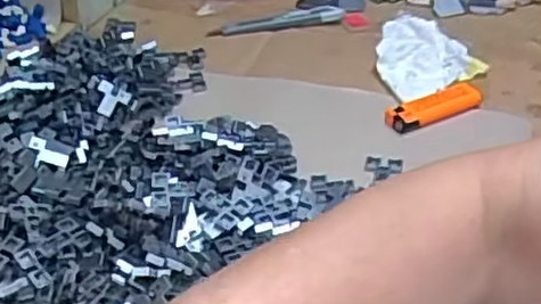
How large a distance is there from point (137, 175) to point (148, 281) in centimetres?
10.4

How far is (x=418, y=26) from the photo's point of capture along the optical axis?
668 millimetres

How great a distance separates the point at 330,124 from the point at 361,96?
0.042 metres

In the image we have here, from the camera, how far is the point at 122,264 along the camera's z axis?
1.433ft

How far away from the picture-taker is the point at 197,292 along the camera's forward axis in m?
0.318

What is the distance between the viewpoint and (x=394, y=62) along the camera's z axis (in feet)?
2.089

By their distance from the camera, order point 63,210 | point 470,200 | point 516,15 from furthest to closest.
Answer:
point 516,15 → point 63,210 → point 470,200

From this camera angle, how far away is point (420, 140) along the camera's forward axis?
0.570 meters

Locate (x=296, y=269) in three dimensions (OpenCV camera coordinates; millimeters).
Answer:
(11, 51, 319)

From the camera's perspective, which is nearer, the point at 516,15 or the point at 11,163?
the point at 11,163

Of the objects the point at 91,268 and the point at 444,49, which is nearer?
the point at 91,268

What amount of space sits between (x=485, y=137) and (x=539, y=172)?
10.44 inches

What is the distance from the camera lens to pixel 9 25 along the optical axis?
0.679 metres

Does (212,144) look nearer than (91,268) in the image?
No

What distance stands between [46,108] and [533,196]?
14.42 inches

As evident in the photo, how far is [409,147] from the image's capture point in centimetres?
56.4

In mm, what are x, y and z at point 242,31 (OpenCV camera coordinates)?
(-27, -115, 717)

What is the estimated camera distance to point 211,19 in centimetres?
73.3

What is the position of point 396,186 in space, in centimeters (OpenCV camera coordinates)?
(5.8, 1.6, 34.1)

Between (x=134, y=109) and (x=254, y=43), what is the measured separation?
0.145 m

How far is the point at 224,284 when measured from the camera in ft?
1.048

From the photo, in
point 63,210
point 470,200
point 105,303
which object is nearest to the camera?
point 470,200

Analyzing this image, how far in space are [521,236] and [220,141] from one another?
253mm
